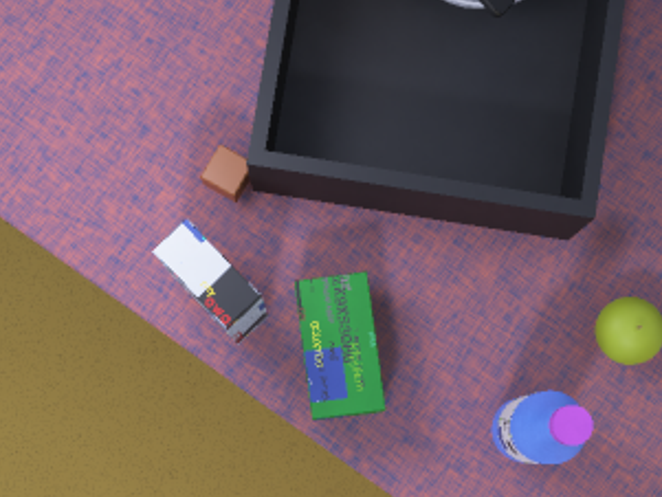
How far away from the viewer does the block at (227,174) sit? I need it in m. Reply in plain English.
1.22 metres, roughly.
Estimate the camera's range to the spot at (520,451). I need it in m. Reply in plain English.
That's 1.10 metres.
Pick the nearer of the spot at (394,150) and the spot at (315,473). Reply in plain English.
The spot at (394,150), it seems.
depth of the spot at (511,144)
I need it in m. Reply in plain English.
Roughly 1.26 metres.
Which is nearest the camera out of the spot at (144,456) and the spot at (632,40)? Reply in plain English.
Pretty sure it's the spot at (632,40).
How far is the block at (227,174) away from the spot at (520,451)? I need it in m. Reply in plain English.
I get 0.37 metres.
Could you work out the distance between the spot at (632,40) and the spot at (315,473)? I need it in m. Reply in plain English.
About 0.89 metres, straight-line.
